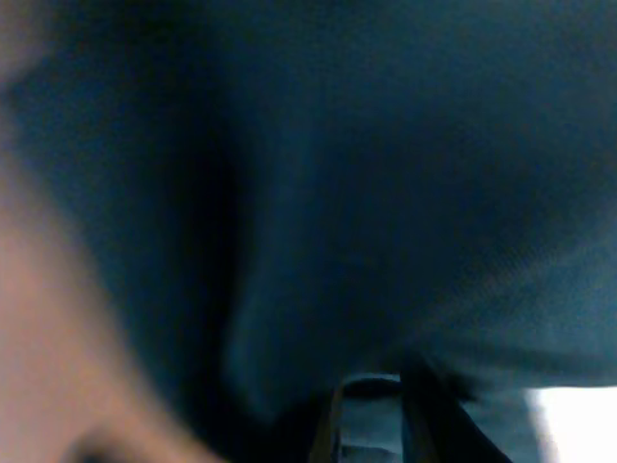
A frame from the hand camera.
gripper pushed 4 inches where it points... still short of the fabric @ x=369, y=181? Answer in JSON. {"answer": false}
